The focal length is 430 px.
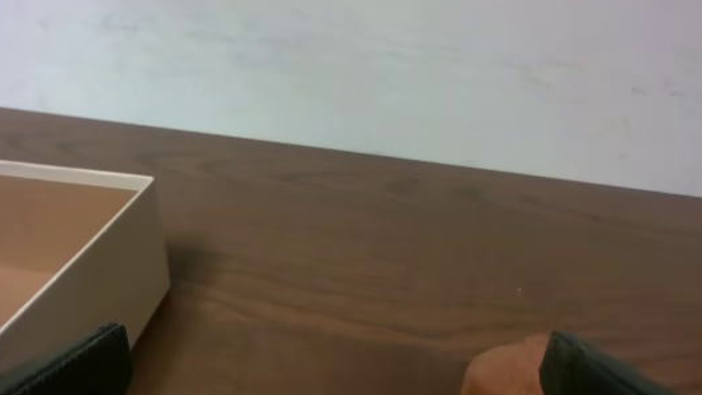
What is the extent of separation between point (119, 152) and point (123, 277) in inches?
13.55

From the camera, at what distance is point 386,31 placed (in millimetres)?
536

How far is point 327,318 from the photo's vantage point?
0.334 m

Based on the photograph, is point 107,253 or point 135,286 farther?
point 135,286

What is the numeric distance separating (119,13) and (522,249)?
579mm

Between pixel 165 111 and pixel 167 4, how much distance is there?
0.479ft

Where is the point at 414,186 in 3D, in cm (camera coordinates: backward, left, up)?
(-54.3, -7.9, 1.3)

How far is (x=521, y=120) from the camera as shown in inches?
22.46

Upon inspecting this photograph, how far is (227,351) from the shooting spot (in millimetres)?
296

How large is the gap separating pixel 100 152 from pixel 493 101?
0.510 m

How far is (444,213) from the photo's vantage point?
1.611ft

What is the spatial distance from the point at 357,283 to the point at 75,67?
1.754ft

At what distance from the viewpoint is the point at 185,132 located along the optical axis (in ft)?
2.048

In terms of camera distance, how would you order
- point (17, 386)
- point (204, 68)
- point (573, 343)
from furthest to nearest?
point (204, 68)
point (573, 343)
point (17, 386)

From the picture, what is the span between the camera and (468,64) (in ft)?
1.788

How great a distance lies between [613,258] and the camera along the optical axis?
1.467 feet

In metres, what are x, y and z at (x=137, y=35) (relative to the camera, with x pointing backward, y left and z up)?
(-0.572, 0.289, 0.220)

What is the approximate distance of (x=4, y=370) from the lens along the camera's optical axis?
0.171 metres

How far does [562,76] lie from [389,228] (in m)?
0.294

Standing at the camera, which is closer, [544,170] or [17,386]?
[17,386]

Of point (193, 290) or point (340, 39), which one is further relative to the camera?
point (340, 39)

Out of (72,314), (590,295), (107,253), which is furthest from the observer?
(590,295)

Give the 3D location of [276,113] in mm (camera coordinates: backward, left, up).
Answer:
(-602, 105, 117)
